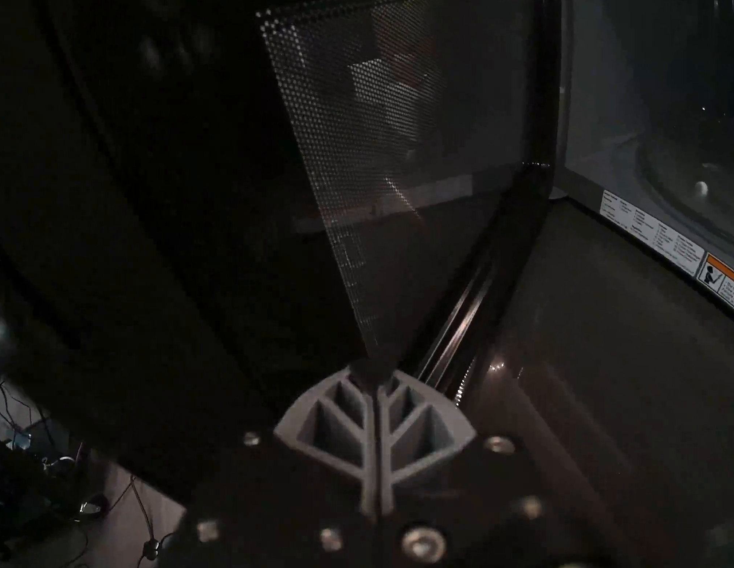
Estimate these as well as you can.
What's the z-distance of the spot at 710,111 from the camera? 37.3 cm
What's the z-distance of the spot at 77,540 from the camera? 97.7 cm
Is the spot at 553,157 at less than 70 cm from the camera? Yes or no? yes
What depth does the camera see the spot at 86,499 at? 102.1 cm
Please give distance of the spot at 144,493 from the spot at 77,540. 33.2 cm
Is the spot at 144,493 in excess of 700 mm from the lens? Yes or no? yes
